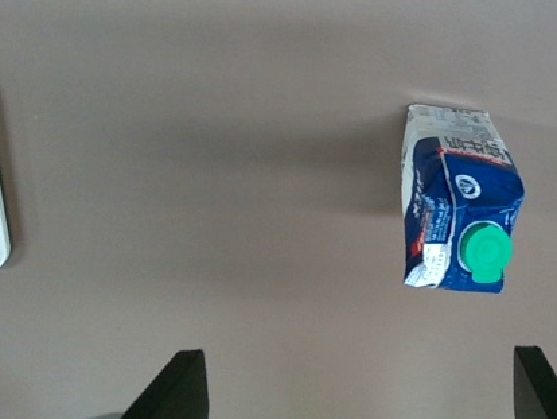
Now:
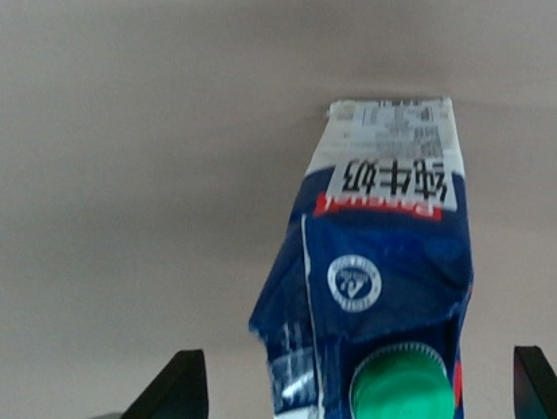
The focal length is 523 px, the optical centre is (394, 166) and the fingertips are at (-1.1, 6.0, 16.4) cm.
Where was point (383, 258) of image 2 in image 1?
[480, 178]
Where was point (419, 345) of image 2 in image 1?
[495, 223]
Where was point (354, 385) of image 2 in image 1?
[464, 235]
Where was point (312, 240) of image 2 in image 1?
[448, 163]
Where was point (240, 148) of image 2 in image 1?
[341, 126]
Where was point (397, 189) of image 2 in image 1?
[478, 150]
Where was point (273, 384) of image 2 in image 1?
[428, 227]
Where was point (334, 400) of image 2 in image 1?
[455, 240]
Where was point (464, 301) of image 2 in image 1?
[519, 201]
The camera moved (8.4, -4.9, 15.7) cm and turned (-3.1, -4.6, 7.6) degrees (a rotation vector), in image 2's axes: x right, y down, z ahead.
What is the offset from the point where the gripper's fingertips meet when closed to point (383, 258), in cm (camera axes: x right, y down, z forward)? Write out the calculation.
In image 1: (480, 178)
Lens distortion: small
Without the rotation = (480, 178) rotated by (3.1, 4.6, -7.6) degrees = (523, 135)
Parallax in x = 523 - 383 = 140 px
Pixels from centre = 523 - 394 = 129 px
Depth = (focal length · move right - pixels from centre · move ahead) / parallax = (523 · 8.4 - 129 · 15.7) / 140 = (4393.2 - 2025.3) / 140 = 2367.9 / 140 = 16.9 cm
Right of the camera = (x - centre x) · depth / focal length = (383 - 394) · 16.9 / 523 = -0.4 cm
Down from the camera = (y - centre y) · depth / focal length = (258 - 166) · 16.9 / 523 = 3.0 cm
Offset = (right, down, depth) - fingertips = (-0.4, 3.0, 16.9) - (-1.1, 6.0, 16.4) = (0.7, -3.0, 0.5) cm
Between the fingers? no
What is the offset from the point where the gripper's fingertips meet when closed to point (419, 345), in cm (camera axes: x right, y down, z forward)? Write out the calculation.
In image 1: (495, 223)
Lens distortion: small
Without the rotation = (495, 223) rotated by (3.1, 4.6, -7.6) degrees = (544, 179)
Parallax in y = 179 - 345 = -166 px
Pixels from centre = 179 - 166 = 13 px
Depth = (focal length · move down - pixels from centre · move ahead) / parallax = (523 · (-4.9) - 13 · 15.7) / (-166) = (-2562.7 - 204.1) / (-166) = -2766.8 / (-166) = 16.7 cm
Right of the camera = (x - centre x) · depth / focal length = (419 - 394) · 16.7 / 523 = 0.8 cm
Down from the camera = (y - centre y) · depth / focal length = (345 - 166) · 16.7 / 523 = 5.7 cm
Offset = (right, down, depth) - fingertips = (0.8, 5.7, 16.7) - (-1.1, 6.0, 16.4) = (1.9, -0.3, 0.3) cm
Between the fingers? yes
